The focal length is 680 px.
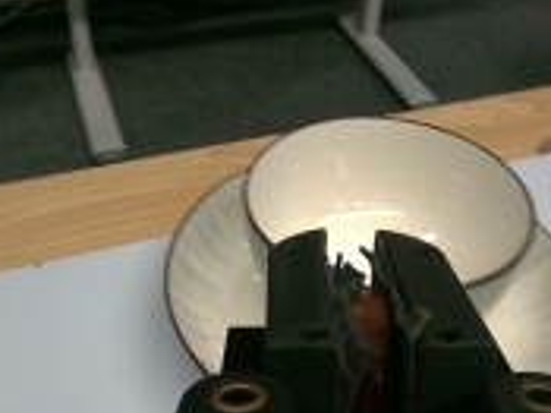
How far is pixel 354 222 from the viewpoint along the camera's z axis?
31.1cm

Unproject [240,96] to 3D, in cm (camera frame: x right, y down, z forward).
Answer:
(-8.1, -25.8, 164.9)

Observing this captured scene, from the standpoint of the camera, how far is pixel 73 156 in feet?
4.78

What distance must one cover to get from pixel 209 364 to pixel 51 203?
189 millimetres

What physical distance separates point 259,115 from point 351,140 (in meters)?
1.29

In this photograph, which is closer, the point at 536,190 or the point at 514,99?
the point at 536,190

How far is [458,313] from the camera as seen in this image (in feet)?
0.28

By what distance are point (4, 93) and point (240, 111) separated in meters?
0.56

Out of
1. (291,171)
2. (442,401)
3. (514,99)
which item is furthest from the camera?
(514,99)

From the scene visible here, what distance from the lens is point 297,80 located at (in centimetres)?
172.4

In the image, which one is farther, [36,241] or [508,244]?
[36,241]

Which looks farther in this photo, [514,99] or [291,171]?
[514,99]

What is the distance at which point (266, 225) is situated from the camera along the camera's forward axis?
286 millimetres

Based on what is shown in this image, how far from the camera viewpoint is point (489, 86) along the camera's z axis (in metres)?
1.72

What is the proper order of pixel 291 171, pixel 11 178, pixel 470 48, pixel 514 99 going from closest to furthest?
pixel 291 171 < pixel 514 99 < pixel 11 178 < pixel 470 48

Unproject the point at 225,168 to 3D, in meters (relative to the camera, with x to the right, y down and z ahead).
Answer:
(-0.031, -0.023, 0.433)

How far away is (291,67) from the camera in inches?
69.64

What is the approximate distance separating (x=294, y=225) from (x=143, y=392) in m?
0.10

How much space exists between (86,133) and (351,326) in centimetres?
145.4

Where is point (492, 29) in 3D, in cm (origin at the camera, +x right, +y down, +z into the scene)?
(61.8, -49.8, 197.5)

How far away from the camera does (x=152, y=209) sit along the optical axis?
15.73 inches

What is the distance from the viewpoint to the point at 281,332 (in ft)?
0.26

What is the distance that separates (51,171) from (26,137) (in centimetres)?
14.1
